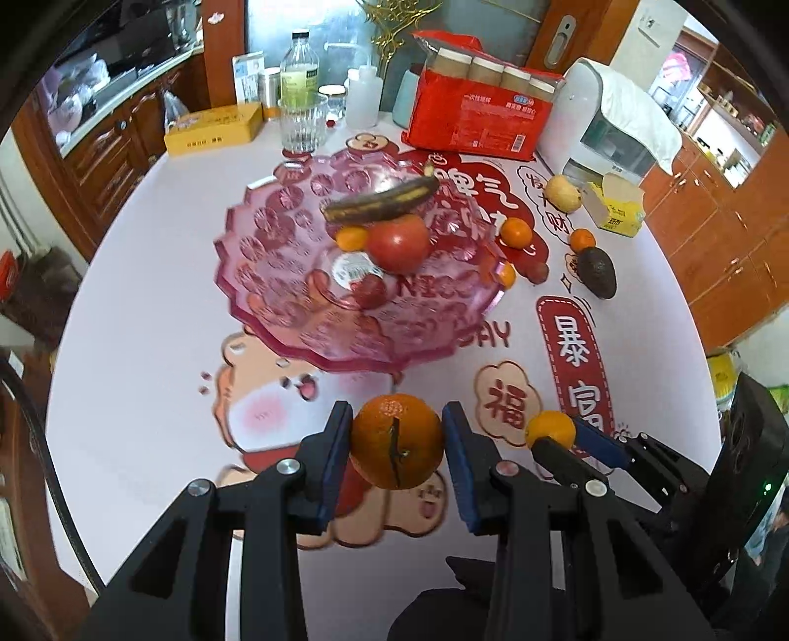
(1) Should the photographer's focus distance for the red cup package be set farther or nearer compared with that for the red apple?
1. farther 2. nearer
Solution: 1. farther
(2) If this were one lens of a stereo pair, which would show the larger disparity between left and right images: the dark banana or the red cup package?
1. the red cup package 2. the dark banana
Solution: 2. the dark banana
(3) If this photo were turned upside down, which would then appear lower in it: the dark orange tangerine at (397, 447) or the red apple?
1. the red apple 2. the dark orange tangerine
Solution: 1. the red apple
